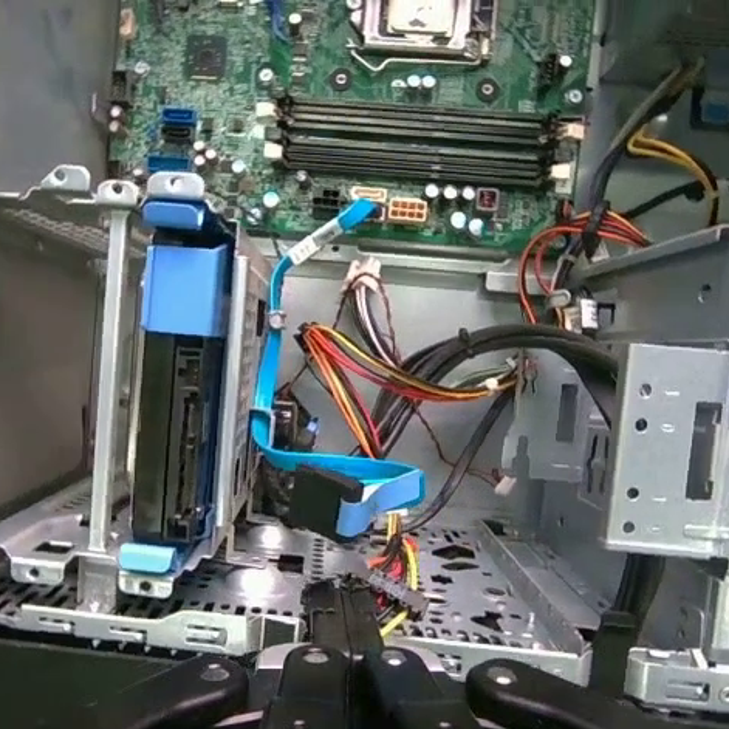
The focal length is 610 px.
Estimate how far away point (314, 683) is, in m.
0.105
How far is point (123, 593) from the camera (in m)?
0.204
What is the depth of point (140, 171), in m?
0.314
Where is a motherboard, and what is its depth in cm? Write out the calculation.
Position in the image: (435, 109)
Endpoints: (109, 126), (582, 126)
Apparent span = 582 − 109 = 473 px
Physical span ≈ 23.5 cm
Distance = focal length × physical span ÷ apparent span = 610 × 23.5 ÷ 473 = 30.3 cm
